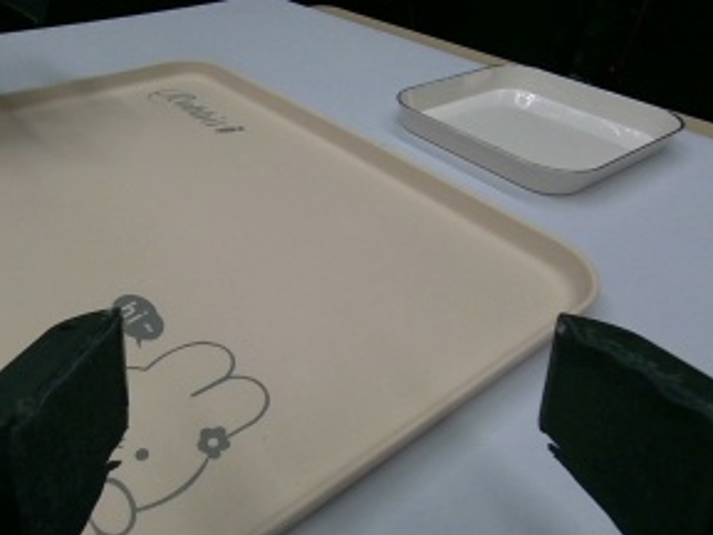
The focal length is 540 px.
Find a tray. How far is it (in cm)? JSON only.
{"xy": [538, 127], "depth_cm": 38.3}
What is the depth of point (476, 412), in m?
0.198
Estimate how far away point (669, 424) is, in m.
0.070
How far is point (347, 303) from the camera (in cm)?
23.9
